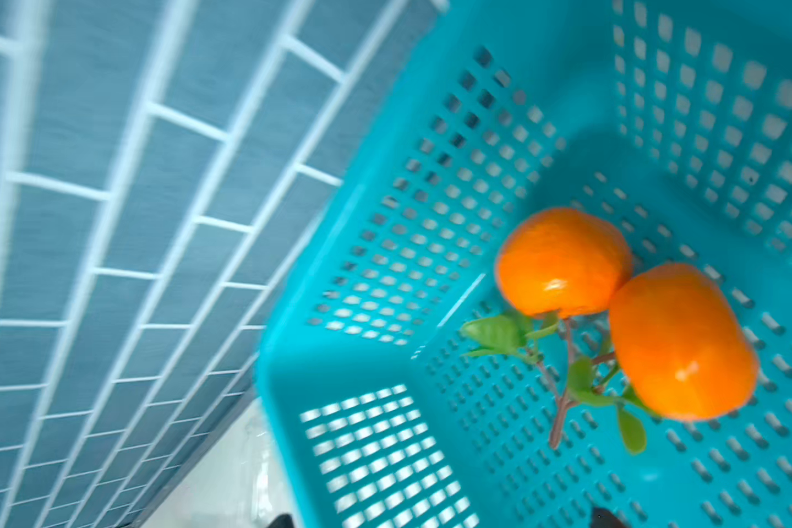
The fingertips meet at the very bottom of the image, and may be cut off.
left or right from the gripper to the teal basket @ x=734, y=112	Right
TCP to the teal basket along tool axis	0.09 metres
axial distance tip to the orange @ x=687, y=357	0.05 metres
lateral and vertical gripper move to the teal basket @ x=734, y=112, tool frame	Right by 0.11 metres / up by 0.09 metres
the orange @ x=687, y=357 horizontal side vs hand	Right
